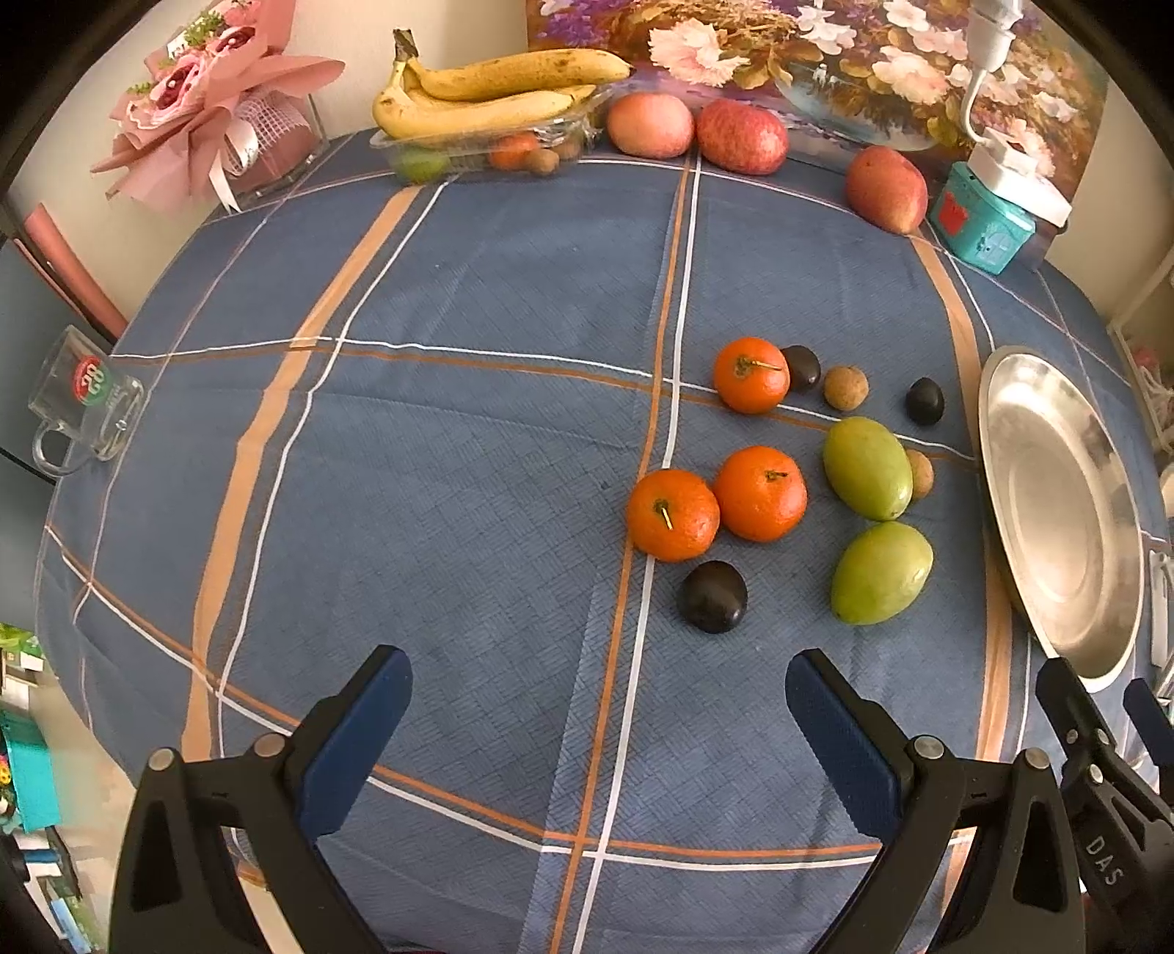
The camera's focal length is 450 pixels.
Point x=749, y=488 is 0.03 metres above the table.
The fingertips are 0.05 metres off the table.
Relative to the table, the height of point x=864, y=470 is 0.03 metres.
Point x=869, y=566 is 0.03 metres above the table.
